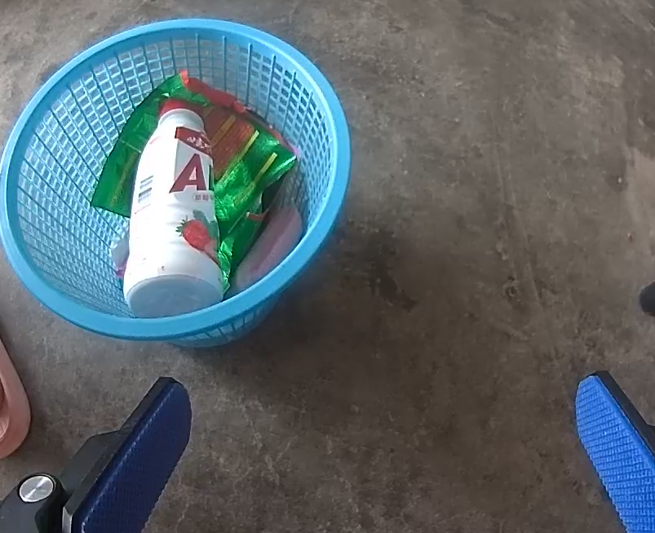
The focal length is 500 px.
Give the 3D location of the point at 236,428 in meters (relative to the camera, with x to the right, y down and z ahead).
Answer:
(-0.086, 0.150, 0.447)

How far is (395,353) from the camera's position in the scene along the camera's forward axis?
481 mm

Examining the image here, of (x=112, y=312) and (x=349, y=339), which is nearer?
(x=112, y=312)

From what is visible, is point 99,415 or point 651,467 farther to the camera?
point 99,415

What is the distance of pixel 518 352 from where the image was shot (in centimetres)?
48.8

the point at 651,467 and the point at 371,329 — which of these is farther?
the point at 371,329

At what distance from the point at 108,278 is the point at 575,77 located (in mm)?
673

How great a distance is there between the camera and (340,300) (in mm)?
496

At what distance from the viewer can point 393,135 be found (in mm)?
570

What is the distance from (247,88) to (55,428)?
1.213 ft

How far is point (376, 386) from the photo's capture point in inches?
18.45

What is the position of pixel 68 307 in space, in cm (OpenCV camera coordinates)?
(-15.1, 2.4, 26.2)

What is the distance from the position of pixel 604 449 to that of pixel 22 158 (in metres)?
0.372

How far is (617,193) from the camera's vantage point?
57.2 cm

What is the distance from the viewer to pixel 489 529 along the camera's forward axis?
0.422 metres

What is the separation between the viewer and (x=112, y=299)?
39.8 cm

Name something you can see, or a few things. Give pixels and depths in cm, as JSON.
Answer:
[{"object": "white drink bottle", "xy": [170, 222], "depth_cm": 30.1}, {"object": "blue plastic basket", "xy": [46, 234], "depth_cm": 33.0}]

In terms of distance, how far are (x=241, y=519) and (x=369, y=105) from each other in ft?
1.564
